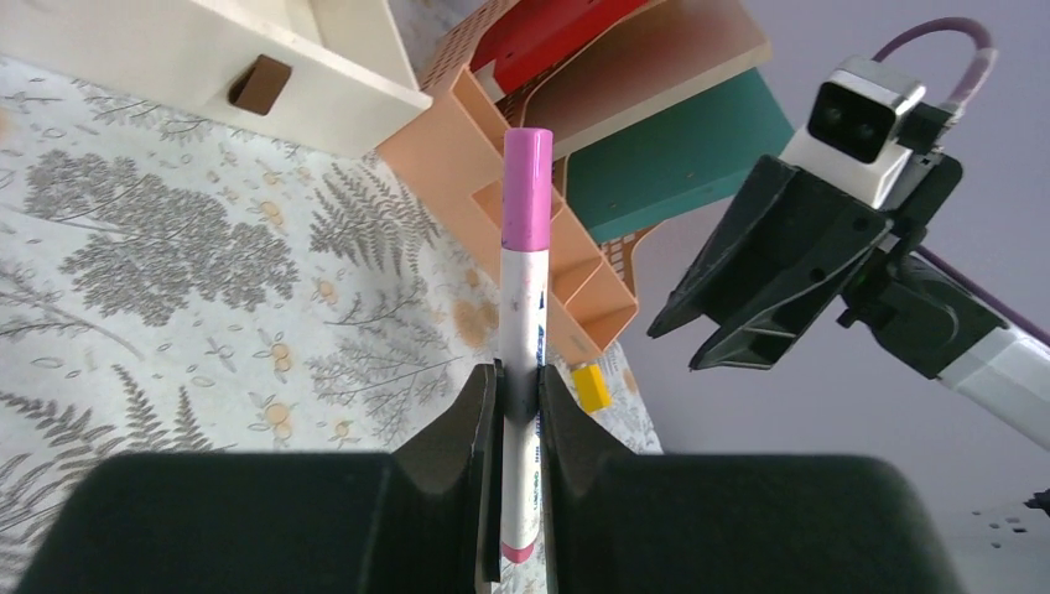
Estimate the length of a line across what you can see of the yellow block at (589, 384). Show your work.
Physical size ≈ 5.1 cm
Edge pixels: (584, 366), (598, 410)
Size in pixels = sqrt((598 - 584)^2 + (410 - 366)^2) = 46 px
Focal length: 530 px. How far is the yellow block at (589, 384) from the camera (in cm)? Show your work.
Distance = focal length * physical size / size in pixels = 530 * 5.1 / 46 = 58.8 cm
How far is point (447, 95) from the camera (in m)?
0.418
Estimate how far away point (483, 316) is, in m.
0.500
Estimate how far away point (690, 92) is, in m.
0.477
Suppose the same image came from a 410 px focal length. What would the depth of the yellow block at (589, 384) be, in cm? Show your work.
Distance = focal length * physical size / size in pixels = 410 * 5.1 / 46 = 45.5 cm
